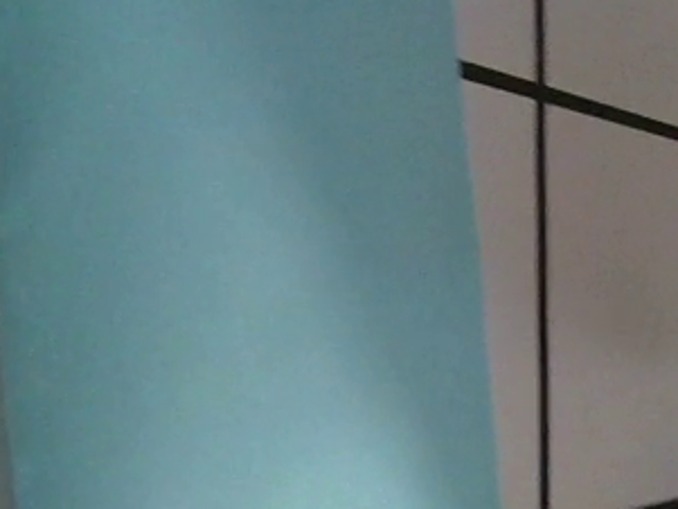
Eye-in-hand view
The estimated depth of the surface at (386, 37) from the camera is 7in.
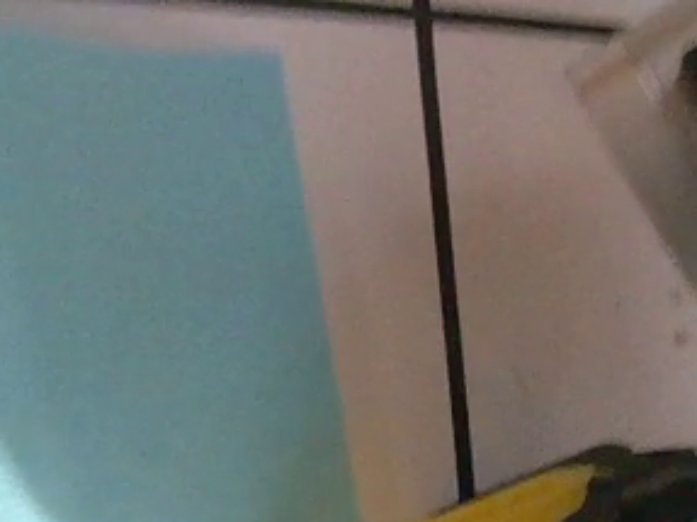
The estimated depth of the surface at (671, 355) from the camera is 8in.
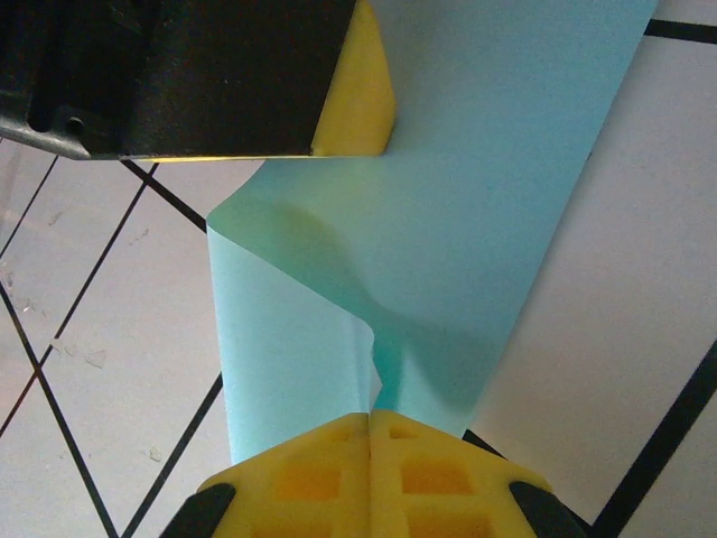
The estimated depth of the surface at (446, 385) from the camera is 4in.
